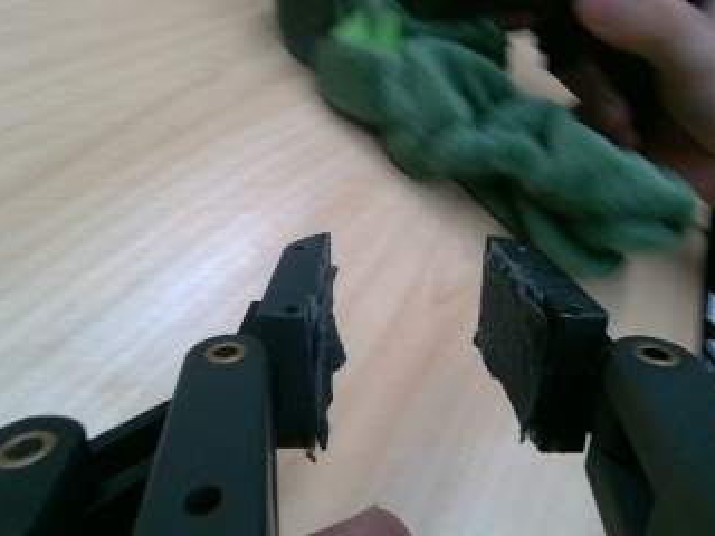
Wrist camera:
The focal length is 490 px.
distant one of the spot at pixel x=465, y=349, the spot at pixel x=698, y=418	the spot at pixel x=465, y=349
the garment located at x=510, y=144 camera range	211 mm
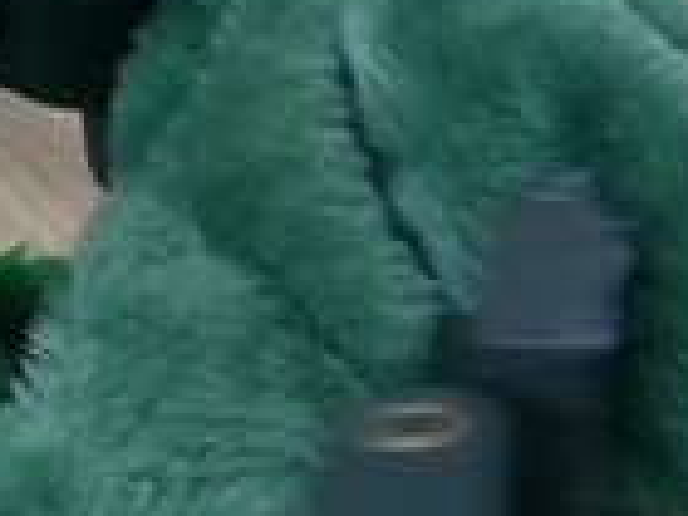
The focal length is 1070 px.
distant one of the spot at pixel x=592, y=17, the spot at pixel x=199, y=228	the spot at pixel x=199, y=228
the cloth located at x=562, y=159 camera range	101 mm
